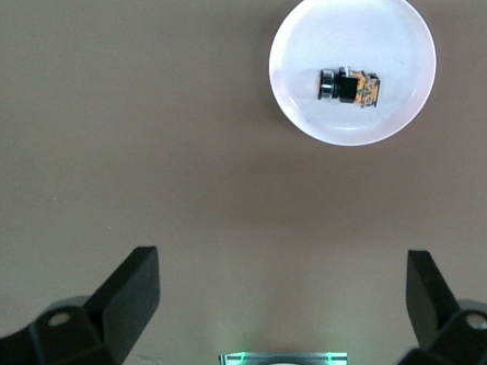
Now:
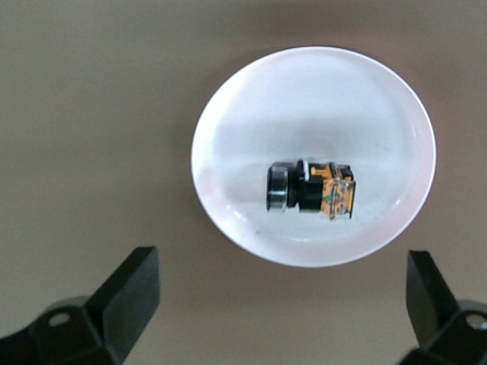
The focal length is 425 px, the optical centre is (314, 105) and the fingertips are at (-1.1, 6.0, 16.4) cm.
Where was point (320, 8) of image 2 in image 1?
out of view
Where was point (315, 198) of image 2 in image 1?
[352, 91]
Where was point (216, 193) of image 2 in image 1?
[282, 88]
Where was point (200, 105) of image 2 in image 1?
[276, 25]
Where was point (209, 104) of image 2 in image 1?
[284, 22]
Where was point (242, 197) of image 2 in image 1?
[299, 94]
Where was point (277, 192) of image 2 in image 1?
[326, 85]
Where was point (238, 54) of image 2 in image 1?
out of view
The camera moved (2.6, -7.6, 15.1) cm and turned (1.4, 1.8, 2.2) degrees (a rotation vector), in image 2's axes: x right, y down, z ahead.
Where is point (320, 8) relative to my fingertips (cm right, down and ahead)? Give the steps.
In image 1: out of view, so can't triangulate
Estimated depth ≈ 30.2 cm
Right of the camera = (x − centre x) × depth / focal length = (320 − 314) × 30.2 / 425 = 0.4 cm
Down from the camera = (y − centre y) × depth / focal length = (8 − 105) × 30.2 / 425 = -6.9 cm
Offset = (right, down, depth) − fingertips = (0.4, -6.9, 30.2) − (-1.1, 6.0, 16.4) = (1.5, -12.9, 13.8) cm
Between the fingers? no
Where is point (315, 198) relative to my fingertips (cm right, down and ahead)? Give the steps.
In image 1: (352, 91)
Lens distortion: small
Corrected for the turn = (352, 91) rotated by (-1.4, -1.8, -2.2) degrees = (338, 100)
Shift in y = 100 − 198 = -98 px
Pixels from centre = 100 − 105 = -5 px
Depth = (focal length × move down − pixels from centre × move ahead) / shift = (425 × (-7.6) − (-5) × 15.1) / (-98) = (-3230 − (-75.5)) / (-98) = -3154.5 / (-98) = 32.2 cm
Right of the camera = (x − centre x) × depth / focal length = (315 − 314) × 32.2 / 425 = 0.1 cm
Down from the camera = (y − centre y) × depth / focal length = (198 − 105) × 32.2 / 425 = 7.0 cm
Offset = (right, down, depth) − fingertips = (0.1, 7.0, 32.2) − (-1.1, 6.0, 16.4) = (1.2, 1.0, 15.8) cm
Between the fingers? no
